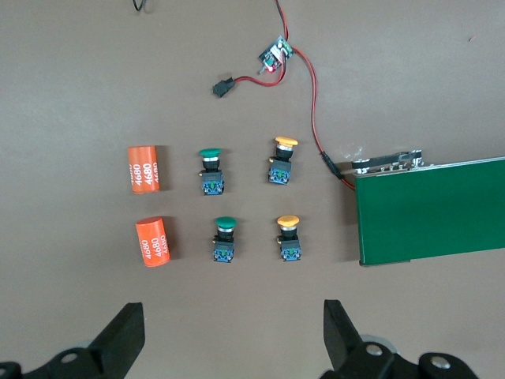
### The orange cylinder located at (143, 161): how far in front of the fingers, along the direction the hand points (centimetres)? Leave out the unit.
35.4

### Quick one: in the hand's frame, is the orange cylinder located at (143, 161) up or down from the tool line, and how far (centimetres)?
up by 8.4

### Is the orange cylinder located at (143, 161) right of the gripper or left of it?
left

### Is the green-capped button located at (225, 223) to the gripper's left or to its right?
left

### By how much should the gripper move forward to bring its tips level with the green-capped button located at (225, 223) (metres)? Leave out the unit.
0.377

